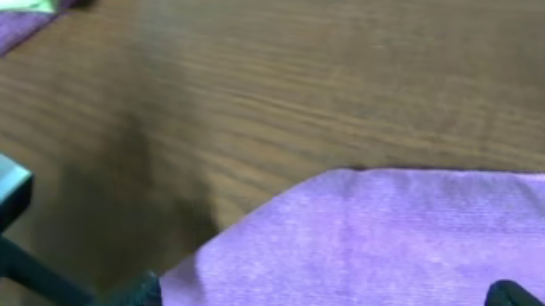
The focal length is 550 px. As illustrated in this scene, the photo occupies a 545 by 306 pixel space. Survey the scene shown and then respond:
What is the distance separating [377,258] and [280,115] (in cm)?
11.3

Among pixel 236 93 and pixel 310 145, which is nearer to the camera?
pixel 310 145

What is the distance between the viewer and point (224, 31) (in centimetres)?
39.9

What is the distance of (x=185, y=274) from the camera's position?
0.332 metres

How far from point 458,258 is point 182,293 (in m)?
0.160

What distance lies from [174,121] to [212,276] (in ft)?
0.380

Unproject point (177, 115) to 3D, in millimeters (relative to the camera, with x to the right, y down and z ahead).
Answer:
(-65, -27, 388)

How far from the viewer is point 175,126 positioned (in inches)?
15.16

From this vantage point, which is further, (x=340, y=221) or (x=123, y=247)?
(x=123, y=247)

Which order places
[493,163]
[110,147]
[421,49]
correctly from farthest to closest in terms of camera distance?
[110,147] → [421,49] → [493,163]

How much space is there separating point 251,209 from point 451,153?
0.411ft

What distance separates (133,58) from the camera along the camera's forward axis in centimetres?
42.2

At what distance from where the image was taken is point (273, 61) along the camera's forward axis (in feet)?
1.228

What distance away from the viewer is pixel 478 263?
28.1 cm

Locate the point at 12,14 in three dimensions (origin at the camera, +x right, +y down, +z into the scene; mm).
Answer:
(-206, -112, 448)

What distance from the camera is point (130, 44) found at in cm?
42.9

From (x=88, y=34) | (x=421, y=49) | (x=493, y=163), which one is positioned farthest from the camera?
(x=88, y=34)

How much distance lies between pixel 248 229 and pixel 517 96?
0.174m

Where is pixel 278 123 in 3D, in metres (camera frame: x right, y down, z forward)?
(0.005, -0.019, 0.355)

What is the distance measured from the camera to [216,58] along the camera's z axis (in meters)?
0.393

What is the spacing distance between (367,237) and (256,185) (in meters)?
0.079

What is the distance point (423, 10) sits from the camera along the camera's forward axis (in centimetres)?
34.4

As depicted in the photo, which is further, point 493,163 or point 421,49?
point 421,49
